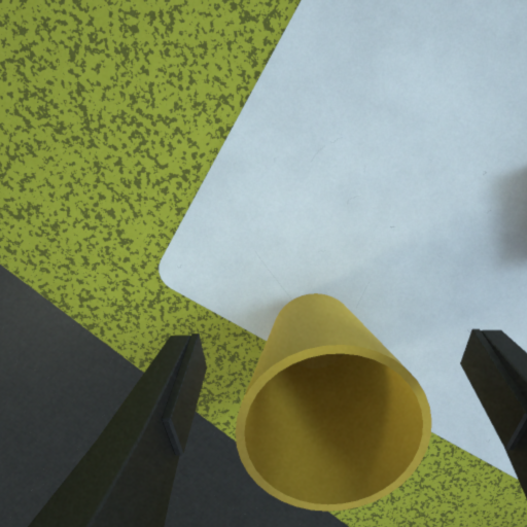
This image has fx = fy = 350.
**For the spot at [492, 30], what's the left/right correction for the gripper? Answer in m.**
0.08 metres right

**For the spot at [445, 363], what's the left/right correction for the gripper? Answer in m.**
0.08 metres right

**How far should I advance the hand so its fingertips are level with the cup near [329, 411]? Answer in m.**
0.03 metres

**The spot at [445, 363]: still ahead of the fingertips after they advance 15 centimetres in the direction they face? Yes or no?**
no

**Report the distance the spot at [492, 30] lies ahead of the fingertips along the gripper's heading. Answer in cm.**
12 centimetres

